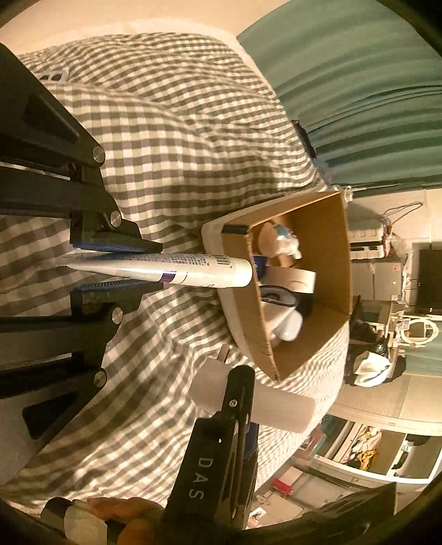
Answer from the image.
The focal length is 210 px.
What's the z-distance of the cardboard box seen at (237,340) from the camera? 28.9 cm.
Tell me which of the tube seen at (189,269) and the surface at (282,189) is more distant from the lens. The surface at (282,189).
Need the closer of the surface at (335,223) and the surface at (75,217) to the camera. The surface at (75,217).
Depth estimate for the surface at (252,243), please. 30.5 cm.
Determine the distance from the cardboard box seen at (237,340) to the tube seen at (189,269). 21.8 cm.
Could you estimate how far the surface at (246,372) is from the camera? 13.1 cm.
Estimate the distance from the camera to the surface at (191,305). 28.7 cm.
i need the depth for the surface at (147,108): 18.2 cm.
